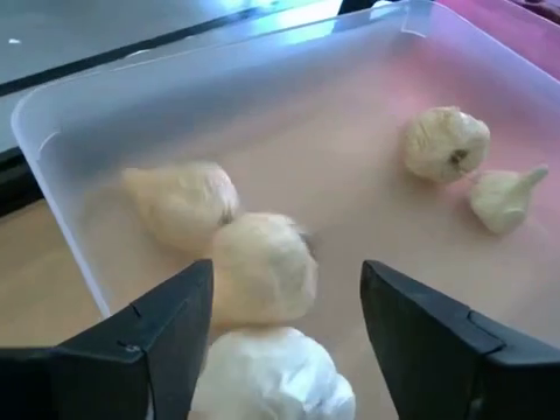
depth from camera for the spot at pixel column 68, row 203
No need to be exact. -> about 18cm
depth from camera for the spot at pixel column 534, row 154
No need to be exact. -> about 28cm
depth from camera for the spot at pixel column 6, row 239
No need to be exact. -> about 17cm
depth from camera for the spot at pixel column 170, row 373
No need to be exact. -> about 6cm
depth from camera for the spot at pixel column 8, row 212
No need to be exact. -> about 18cm
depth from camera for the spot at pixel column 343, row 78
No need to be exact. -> about 28cm
